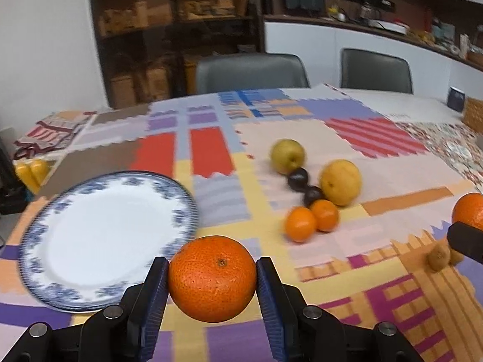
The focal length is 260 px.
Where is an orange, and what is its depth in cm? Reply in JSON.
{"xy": [212, 277], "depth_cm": 9.6}
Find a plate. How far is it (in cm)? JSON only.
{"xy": [108, 238], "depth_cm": 25.9}
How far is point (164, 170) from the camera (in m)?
0.37
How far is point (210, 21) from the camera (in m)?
1.08
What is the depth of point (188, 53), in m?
1.21
